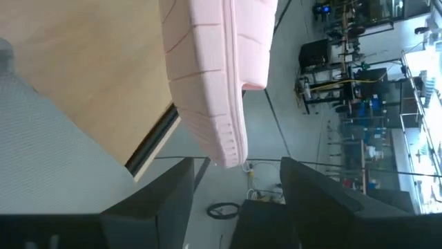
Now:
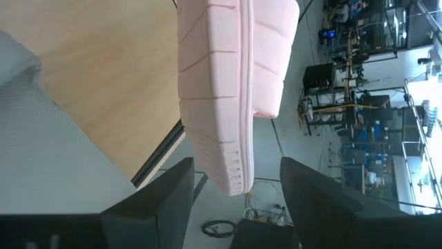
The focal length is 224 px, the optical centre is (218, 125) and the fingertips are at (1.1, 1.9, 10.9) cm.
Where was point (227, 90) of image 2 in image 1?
[213, 63]
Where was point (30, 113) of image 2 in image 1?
[10, 102]
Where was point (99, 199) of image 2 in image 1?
[94, 187]
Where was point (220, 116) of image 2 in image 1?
[209, 90]
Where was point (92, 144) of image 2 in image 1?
[80, 132]
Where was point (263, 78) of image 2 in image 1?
[248, 48]
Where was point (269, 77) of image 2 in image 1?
[254, 47]
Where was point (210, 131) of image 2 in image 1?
[201, 106]
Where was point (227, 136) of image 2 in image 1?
[217, 109]
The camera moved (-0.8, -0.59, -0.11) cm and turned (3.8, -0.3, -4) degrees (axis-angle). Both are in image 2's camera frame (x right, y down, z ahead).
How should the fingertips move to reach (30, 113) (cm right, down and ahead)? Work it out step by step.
In image 1: (10, 102)
Lens distortion: small
With the camera's turn undone = (10, 102) rotated by (-3.8, 0.3, 4) degrees = (15, 103)
Disparity in x = 15 − 30 = -15 px
Pixels from centre = 15 − 218 = -203 px
Depth = (focal length × move right − pixels from centre × move ahead) / disparity = (224 × (-0.8) − (-203) × (-0.11)) / (-15) = (-179.2 − 22.33) / (-15) = -201.53 / (-15) = 13.4 cm
Right of the camera ≈ -11.4 cm
Down from the camera ≈ -0.7 cm
From the fingertips = (right, down, depth) − fingertips = (-11.4, -0.7, 13.4) − (1.1, 1.9, 10.9) = (-12.5, -2.6, 2.5) cm
Between the fingers? no
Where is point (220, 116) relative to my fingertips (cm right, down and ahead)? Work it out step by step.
In image 1: (209, 90)
Lens distortion: small
With the camera's turn undone = (209, 90) rotated by (-3.8, 0.3, 4) degrees = (212, 105)
Disparity in y = 105 − 116 = -11 px
Pixels from centre = 105 − 125 = -20 px
Depth = (focal length × move down − pixels from centre × move ahead) / disparity = (224 × (-0.59) − (-20) × (-0.11)) / (-11) = (-132.16 − 2.2) / (-11) = -134.36 / (-11) = 12.2 cm
Right of the camera = (x − centre x) × depth / focal length = (220 − 218) × 12.2 / 224 = 0.1 cm
Down from the camera = (y − centre y) × depth / focal length = (116 − 125) × 12.2 / 224 = -0.5 cm
From the fingertips = (right, down, depth) − fingertips = (0.1, -0.5, 12.2) − (1.1, 1.9, 10.9) = (-1.0, -2.4, 1.3) cm
Between the fingers? no
